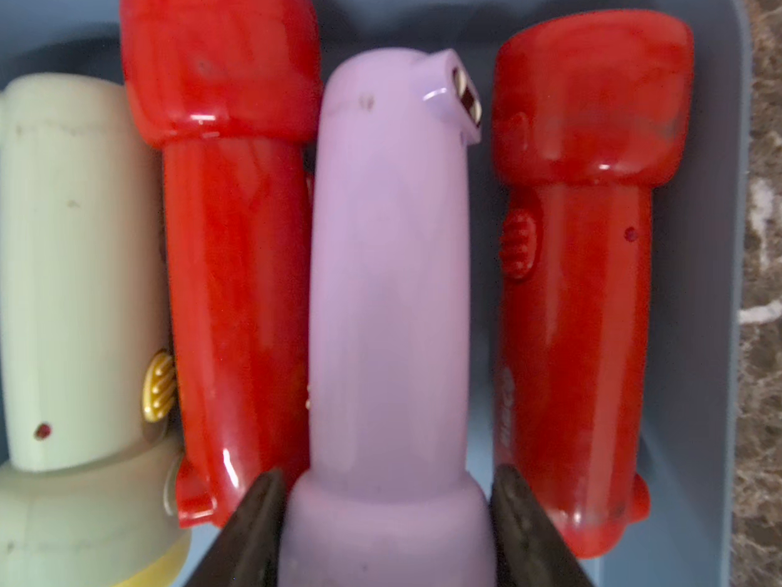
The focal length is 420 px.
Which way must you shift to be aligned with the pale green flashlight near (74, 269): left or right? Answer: Left
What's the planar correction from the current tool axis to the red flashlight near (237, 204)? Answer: 3.3 centimeters to the left, 5.5 centimeters up
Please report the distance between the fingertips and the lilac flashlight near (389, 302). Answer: 4.4 centimeters
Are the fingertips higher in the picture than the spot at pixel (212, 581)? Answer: Yes
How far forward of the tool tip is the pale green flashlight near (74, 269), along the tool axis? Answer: 2.1 centimeters
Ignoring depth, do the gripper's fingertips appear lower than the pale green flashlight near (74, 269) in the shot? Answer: Yes
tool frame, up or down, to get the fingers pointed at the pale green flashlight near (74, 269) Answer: Up
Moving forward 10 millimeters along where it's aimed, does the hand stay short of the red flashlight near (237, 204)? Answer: Yes
